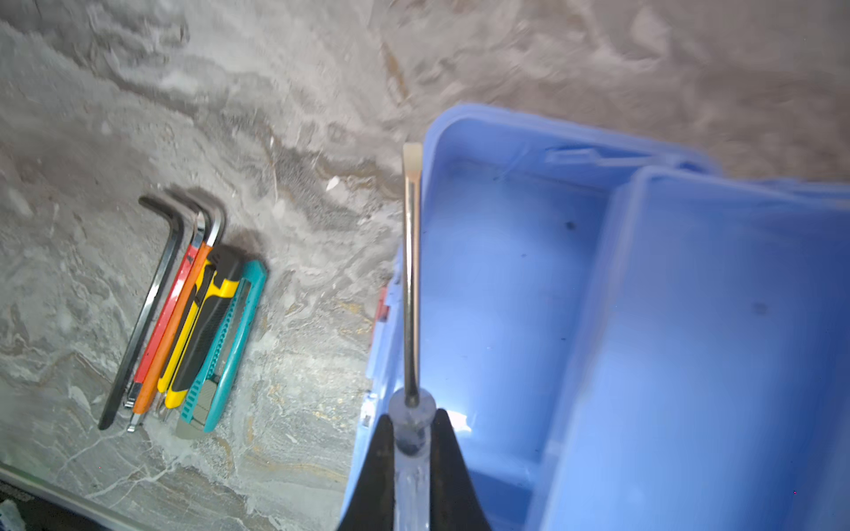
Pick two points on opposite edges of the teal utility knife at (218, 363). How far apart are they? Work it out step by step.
Physical span ≈ 15.2 cm
Endpoints: (193, 438), (253, 260)
Apparent span = √((253 − 193)² + (438 − 260)²) = 188 px
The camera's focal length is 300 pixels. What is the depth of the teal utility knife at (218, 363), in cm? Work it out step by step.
Distance = focal length × physical span / apparent span = 300 × 15.2 / 188 = 24.3 cm
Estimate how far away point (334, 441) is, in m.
0.252
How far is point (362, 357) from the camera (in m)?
0.246
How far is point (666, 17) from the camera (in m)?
0.211
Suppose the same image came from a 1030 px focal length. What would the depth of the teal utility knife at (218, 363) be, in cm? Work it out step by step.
Distance = focal length × physical span / apparent span = 1030 × 15.2 / 188 = 83.3 cm
